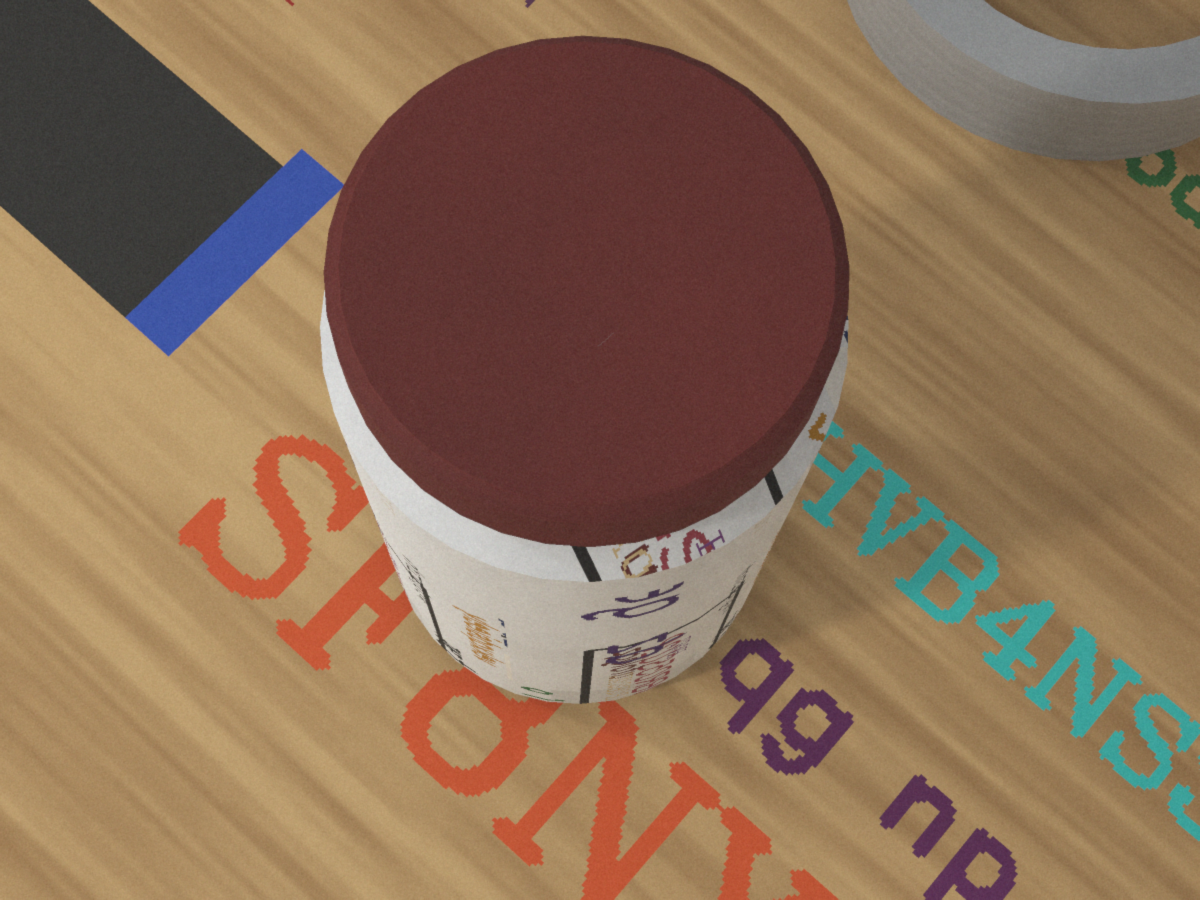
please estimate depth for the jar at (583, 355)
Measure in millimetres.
204 mm

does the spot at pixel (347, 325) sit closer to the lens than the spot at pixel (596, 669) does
Yes

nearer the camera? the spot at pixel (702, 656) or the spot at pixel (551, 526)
The spot at pixel (551, 526)

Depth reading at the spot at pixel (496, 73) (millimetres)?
214 mm

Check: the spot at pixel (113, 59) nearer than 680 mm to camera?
Yes

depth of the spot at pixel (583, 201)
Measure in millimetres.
210 mm

